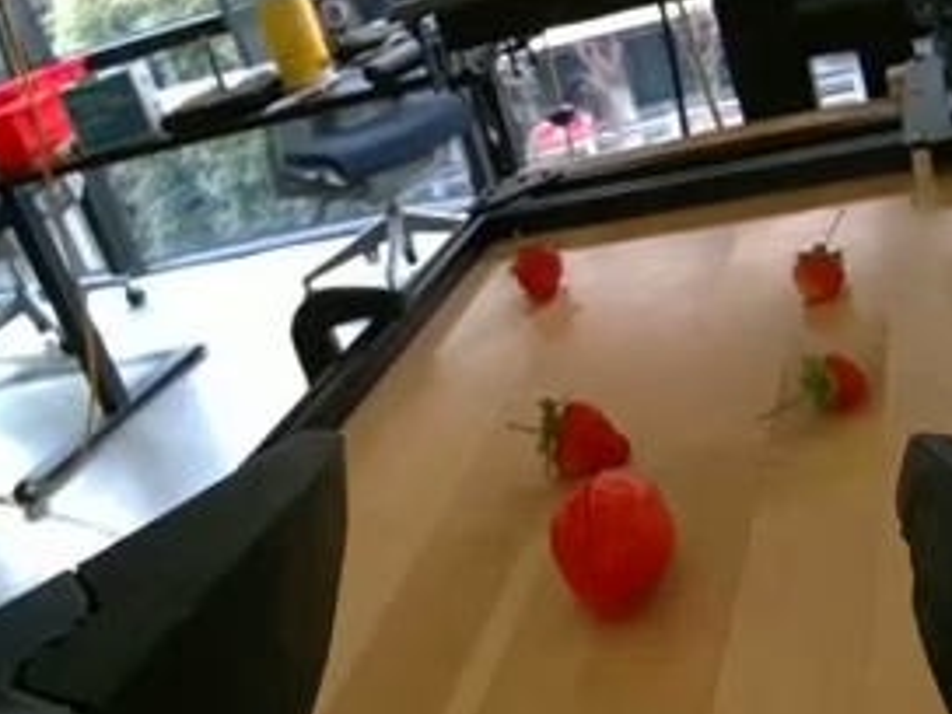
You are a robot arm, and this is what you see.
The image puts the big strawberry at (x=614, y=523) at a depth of 40.3 centimetres.
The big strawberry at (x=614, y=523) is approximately 4.5 centimetres in width.
